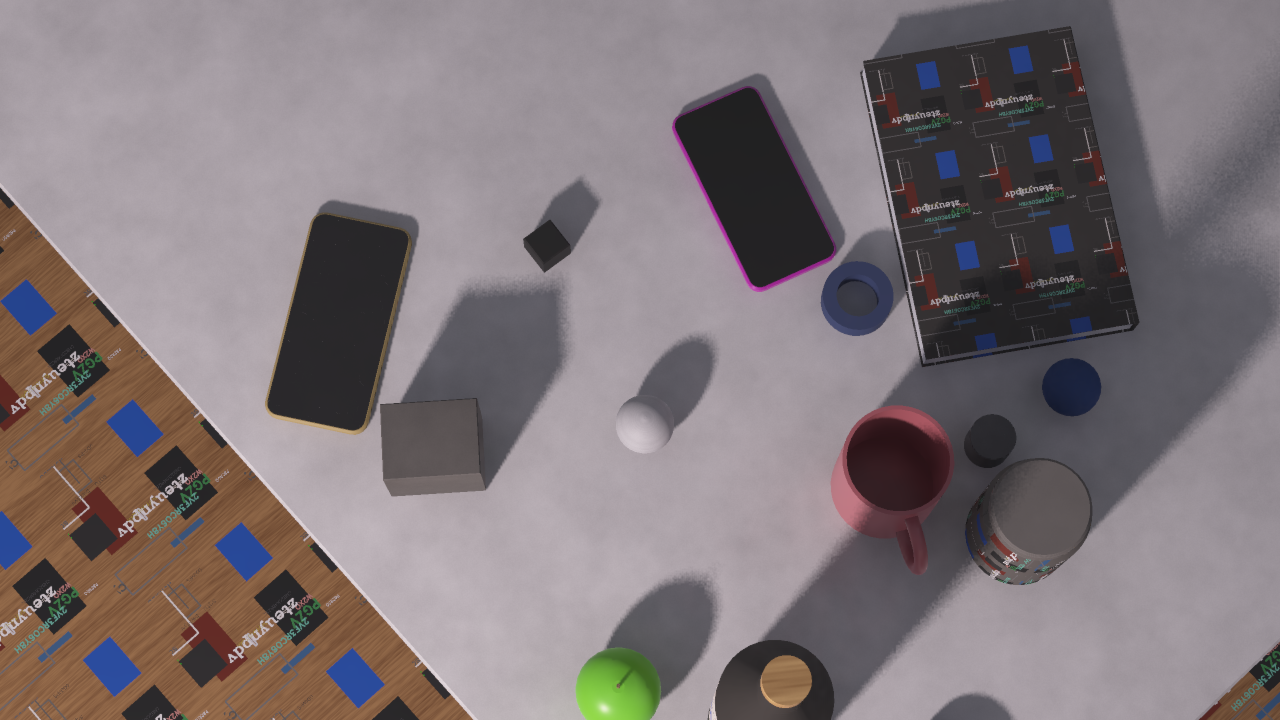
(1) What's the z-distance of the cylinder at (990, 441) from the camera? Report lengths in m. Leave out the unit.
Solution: 1.78
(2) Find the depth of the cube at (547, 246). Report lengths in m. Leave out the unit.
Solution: 1.82
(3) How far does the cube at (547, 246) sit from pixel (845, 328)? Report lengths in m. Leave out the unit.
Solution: 0.23
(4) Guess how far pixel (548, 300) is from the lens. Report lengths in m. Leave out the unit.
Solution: 1.84
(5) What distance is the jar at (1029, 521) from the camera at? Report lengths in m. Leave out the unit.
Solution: 1.69
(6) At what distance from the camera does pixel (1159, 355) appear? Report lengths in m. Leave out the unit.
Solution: 1.83
